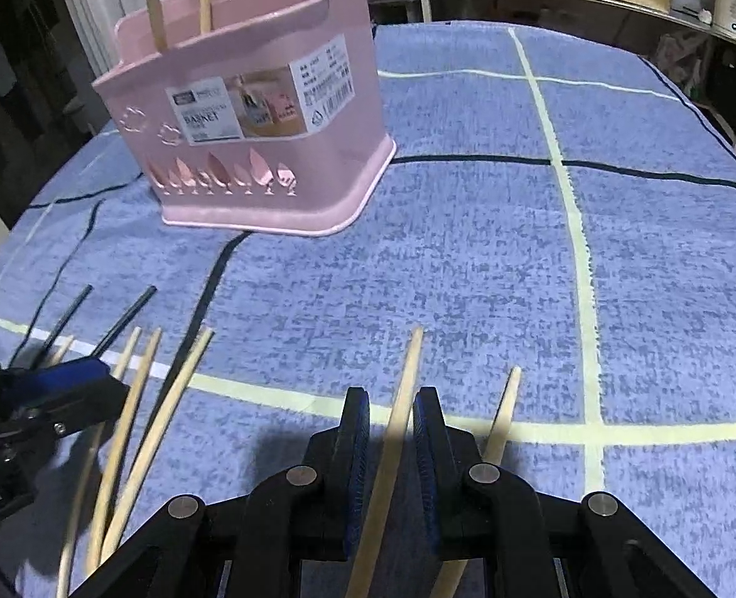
Prompt: Let me know the depth of pixel (372, 228). (Unit: cm) A rough figure will do. Digits only.
Response: 18

Prompt: Pixel (702, 446) or pixel (269, 117), farther from camera?
Response: pixel (269, 117)

Prompt: how far between pixel (702, 446) and pixel (269, 117)
(Unit: cm) A rough figure will do. Digits only.
Response: 21

